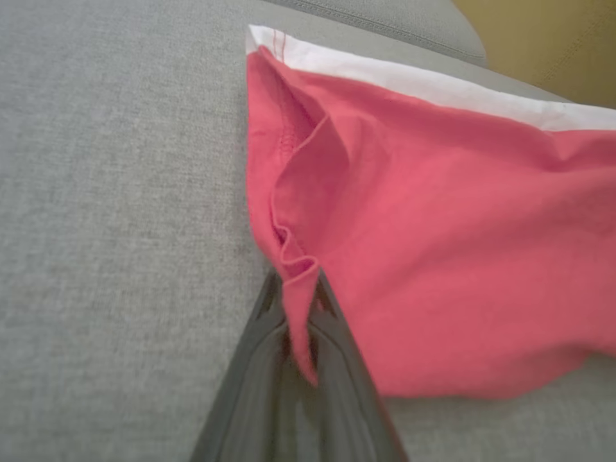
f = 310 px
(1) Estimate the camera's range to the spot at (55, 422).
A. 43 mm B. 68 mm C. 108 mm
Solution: B
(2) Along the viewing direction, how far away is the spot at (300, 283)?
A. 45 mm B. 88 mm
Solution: B
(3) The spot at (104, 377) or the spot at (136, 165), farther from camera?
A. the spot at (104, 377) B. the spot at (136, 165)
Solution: B
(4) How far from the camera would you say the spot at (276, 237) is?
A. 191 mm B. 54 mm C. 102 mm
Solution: C
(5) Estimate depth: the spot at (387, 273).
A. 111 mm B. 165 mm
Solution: A
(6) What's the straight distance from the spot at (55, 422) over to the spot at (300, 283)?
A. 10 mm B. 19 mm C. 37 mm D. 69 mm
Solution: D
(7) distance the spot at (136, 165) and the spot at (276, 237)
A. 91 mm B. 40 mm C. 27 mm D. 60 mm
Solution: D
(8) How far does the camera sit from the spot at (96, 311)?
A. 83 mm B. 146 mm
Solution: A
